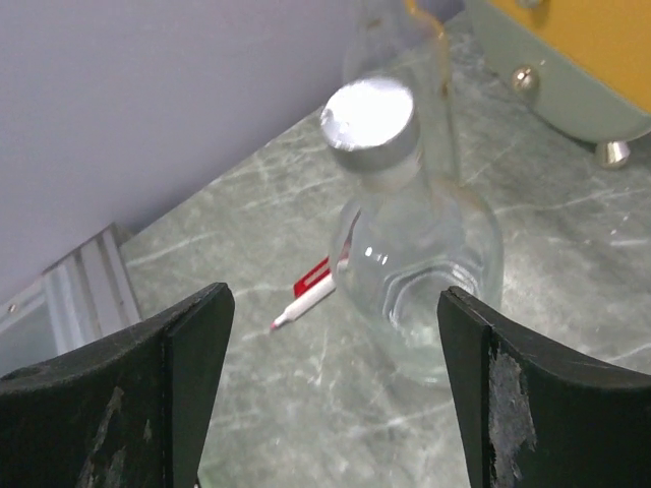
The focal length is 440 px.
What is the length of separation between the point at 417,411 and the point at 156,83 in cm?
36.8

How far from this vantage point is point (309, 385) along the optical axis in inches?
13.85

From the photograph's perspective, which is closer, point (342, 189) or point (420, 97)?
point (420, 97)

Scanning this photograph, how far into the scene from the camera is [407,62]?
0.676 ft

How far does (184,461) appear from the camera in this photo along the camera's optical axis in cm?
11.2

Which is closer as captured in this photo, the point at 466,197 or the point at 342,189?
the point at 466,197

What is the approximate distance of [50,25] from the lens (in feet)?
1.163

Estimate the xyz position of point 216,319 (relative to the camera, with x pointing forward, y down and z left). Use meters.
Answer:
(0.138, 0.023, 0.033)

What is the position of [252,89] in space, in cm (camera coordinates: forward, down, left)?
(47.1, -16.3, 7.7)

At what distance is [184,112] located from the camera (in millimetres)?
453

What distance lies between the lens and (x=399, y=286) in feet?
0.679

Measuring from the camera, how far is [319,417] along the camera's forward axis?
1.106ft

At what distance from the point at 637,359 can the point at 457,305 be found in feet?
0.804

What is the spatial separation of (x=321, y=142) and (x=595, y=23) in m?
0.272

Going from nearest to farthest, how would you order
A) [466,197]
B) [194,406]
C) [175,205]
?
[194,406] < [466,197] < [175,205]

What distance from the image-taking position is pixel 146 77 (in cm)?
41.4

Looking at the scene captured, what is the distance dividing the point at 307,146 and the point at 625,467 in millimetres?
447
